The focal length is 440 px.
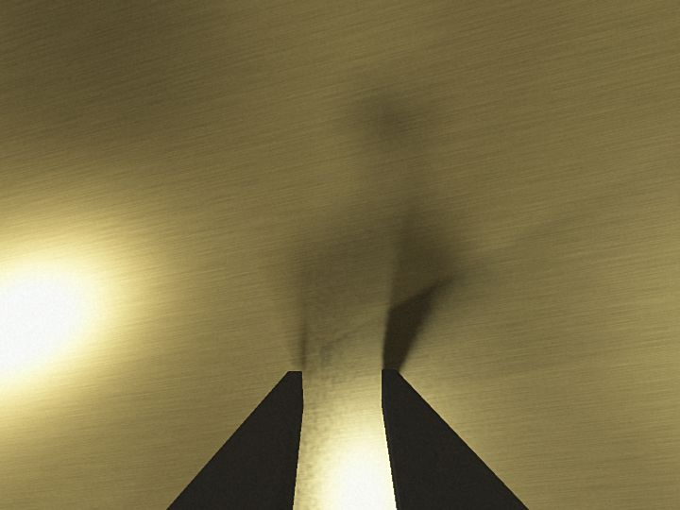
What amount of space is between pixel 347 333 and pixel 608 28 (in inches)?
4.60

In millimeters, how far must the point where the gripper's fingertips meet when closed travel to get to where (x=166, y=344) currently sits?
66

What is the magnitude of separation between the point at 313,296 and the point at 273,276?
0.01 meters

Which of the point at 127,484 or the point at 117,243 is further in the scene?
the point at 127,484

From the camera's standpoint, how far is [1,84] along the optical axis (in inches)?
5.47

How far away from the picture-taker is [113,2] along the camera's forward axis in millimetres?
128

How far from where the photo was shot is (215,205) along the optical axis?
0.14 meters

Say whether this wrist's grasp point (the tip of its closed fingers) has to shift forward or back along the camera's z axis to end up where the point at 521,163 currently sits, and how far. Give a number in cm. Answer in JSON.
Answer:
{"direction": "back", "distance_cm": 2.1}

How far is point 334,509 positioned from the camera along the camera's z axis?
17.3cm

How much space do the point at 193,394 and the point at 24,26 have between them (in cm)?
13.2

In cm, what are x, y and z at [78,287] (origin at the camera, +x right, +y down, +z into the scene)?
(-9.4, 1.2, 15.7)

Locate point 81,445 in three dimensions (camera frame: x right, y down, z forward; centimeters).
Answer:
(-10.5, 7.7, 17.7)

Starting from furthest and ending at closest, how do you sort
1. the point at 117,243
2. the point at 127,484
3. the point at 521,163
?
1. the point at 127,484
2. the point at 117,243
3. the point at 521,163

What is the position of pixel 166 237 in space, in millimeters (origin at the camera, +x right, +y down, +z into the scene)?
(-59, -6, 148)

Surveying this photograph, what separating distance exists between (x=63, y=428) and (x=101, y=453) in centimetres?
1.8

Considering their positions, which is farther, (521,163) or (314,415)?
(314,415)

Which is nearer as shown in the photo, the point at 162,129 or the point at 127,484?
the point at 162,129

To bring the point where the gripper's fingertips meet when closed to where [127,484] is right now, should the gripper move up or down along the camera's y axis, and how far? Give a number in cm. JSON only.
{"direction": "down", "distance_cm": 5.0}

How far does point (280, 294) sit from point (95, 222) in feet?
0.22

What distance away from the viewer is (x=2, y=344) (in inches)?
6.58

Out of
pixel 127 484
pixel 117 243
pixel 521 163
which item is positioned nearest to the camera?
pixel 521 163

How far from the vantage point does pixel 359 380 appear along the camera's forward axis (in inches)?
6.11

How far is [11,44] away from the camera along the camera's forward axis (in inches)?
5.31

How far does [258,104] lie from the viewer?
132 millimetres

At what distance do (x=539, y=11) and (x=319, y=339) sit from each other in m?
0.12

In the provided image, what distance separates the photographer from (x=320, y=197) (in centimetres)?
13.8

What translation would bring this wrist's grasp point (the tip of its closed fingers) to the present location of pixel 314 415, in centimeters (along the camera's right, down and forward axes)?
(-1.0, 1.4, 1.1)
